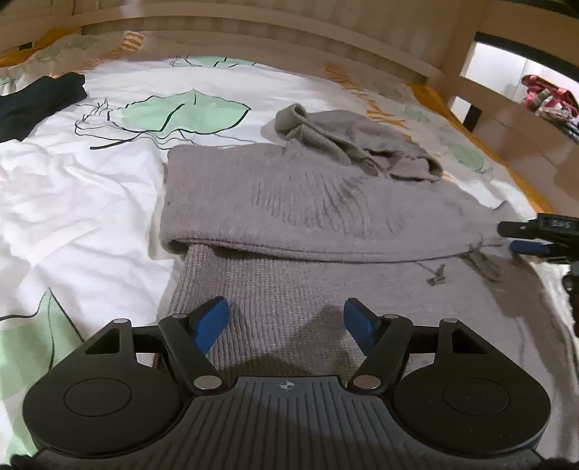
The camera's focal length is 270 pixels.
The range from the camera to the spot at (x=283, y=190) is 22 centimeters.
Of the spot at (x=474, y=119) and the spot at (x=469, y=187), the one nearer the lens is the spot at (x=469, y=187).
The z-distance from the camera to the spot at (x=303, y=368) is 12 centimeters.
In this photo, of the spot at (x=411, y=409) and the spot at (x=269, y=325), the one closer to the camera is the spot at (x=411, y=409).
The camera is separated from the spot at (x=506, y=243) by 27 centimeters.
